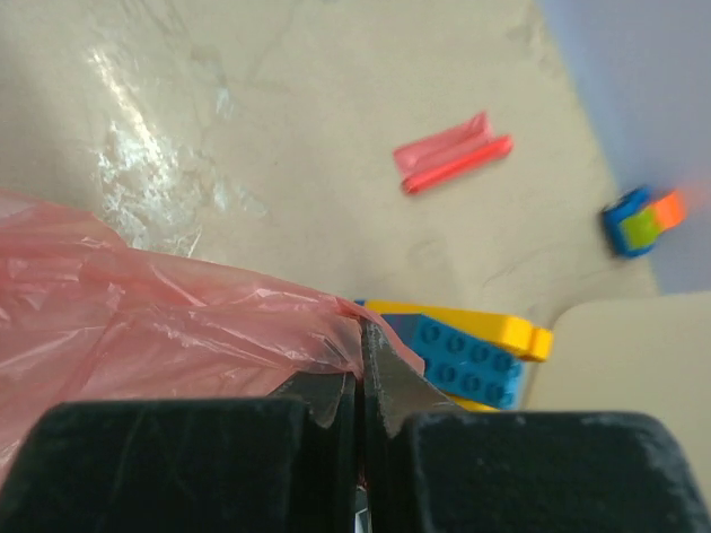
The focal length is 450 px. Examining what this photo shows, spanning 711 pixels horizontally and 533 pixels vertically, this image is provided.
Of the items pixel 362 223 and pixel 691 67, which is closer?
pixel 362 223

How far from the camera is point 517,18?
1.490ft

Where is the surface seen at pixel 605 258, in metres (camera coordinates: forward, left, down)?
(0.469, -0.269, -0.009)

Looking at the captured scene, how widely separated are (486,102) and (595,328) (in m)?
0.232

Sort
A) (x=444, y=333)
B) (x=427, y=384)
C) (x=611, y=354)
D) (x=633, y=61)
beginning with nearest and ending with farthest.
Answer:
(x=427, y=384)
(x=444, y=333)
(x=611, y=354)
(x=633, y=61)

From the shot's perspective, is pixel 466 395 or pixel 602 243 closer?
pixel 466 395

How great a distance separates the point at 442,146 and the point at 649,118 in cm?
24.6

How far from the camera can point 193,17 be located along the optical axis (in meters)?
0.328

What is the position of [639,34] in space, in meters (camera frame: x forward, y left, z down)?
(0.435, -0.283, -0.231)

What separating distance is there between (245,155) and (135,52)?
0.327ft

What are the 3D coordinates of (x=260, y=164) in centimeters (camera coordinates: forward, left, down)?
(33.6, 7.2, -7.7)

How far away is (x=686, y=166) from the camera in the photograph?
45.1 centimetres

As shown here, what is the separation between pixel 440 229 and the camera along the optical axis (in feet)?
1.283

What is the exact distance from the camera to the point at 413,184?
1.228 feet

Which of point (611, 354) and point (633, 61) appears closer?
point (611, 354)

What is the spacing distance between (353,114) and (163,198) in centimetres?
16.5

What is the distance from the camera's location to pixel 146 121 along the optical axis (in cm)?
30.9

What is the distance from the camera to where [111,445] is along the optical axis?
0.032 m

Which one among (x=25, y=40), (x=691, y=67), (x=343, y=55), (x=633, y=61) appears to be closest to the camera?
(x=25, y=40)

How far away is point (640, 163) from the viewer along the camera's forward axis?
48.9cm

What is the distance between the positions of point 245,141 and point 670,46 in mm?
412

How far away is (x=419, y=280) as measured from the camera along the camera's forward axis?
378mm

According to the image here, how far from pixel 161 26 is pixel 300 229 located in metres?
0.174
